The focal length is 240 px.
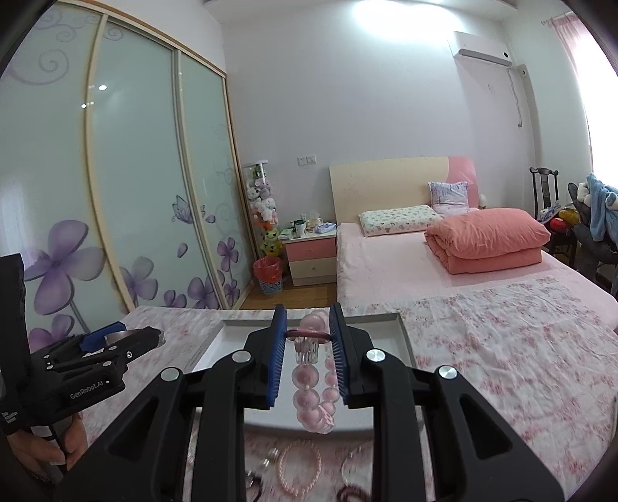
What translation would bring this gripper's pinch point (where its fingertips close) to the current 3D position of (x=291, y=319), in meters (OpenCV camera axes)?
(-0.032, 0.086, 0.285)

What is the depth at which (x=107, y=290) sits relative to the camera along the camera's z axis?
2.422 feet

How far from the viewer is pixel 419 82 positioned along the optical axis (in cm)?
172.9

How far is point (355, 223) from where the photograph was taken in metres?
2.16

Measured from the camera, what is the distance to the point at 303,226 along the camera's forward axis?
84.05 inches

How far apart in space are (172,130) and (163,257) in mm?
850

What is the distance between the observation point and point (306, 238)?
2030mm

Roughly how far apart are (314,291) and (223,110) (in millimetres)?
1945

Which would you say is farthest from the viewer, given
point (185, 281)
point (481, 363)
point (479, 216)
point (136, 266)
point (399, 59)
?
point (399, 59)

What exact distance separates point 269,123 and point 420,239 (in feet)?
5.68

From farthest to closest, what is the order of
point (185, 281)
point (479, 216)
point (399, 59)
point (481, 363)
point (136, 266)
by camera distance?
point (399, 59), point (185, 281), point (479, 216), point (136, 266), point (481, 363)

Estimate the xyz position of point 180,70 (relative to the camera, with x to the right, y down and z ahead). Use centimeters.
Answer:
(-94.9, -134.1, 118.9)

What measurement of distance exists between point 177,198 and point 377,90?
197.3cm

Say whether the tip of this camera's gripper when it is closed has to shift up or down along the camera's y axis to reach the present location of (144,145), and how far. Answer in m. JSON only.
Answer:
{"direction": "up", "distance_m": 0.643}

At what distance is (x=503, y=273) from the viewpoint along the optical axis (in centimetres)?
92.8

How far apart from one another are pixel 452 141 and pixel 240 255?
2.38 m

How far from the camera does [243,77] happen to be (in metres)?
1.92

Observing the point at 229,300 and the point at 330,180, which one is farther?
the point at 330,180

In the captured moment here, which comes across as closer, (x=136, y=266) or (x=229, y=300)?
(x=136, y=266)

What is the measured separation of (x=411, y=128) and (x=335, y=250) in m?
1.39

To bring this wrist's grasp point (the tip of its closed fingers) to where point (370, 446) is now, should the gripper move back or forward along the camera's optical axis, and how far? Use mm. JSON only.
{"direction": "forward", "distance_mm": 57}

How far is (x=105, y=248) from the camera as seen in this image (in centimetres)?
73.9

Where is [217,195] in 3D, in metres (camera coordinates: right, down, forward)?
(-0.754, -0.455, 1.831)

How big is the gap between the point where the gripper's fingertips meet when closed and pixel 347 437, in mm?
181

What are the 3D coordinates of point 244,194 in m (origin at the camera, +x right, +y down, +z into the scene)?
(-0.641, -0.568, 2.282)

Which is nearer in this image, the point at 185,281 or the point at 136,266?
the point at 136,266

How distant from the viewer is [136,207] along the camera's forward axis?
3.293ft
